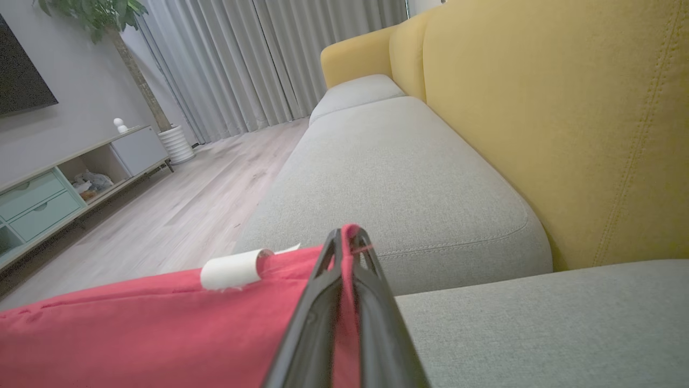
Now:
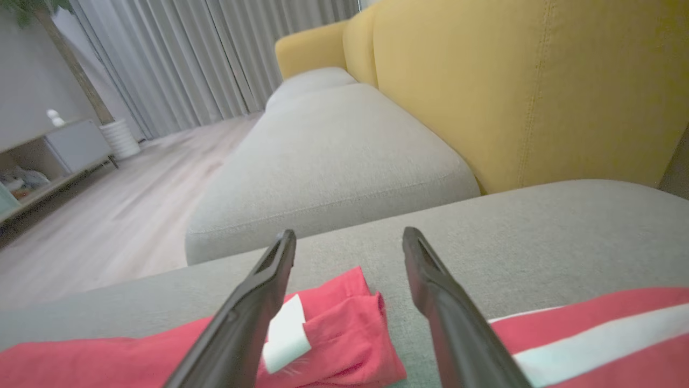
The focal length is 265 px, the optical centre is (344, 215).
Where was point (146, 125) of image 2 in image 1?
[199, 131]
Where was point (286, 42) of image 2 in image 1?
[331, 51]
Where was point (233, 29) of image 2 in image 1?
[281, 38]
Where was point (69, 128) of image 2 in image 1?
[132, 135]
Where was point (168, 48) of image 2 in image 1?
[221, 58]
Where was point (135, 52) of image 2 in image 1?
[192, 63]
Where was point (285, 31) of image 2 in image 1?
[331, 39]
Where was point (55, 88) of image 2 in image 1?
[121, 97]
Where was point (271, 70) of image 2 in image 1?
[315, 76]
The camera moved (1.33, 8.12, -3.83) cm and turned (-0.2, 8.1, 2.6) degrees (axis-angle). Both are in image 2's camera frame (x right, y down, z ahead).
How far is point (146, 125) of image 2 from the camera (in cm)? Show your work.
Same point in image 1: (199, 131)
Lens distortion: small
Without the rotation = (199, 131) rotated by (0.2, -8.1, -2.6) degrees = (141, 130)
Disparity in x = 141 - 146 = -5 px, too small to triangulate
Depth: about 322.0 cm
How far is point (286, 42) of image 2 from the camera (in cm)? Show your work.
Same point in image 1: (331, 51)
Lens distortion: small
Without the rotation = (331, 51) rotated by (0.2, -8.1, -2.6) degrees = (285, 48)
Disparity in y = 48 - 42 = 6 px, too small to triangulate
Depth: about 231.3 cm
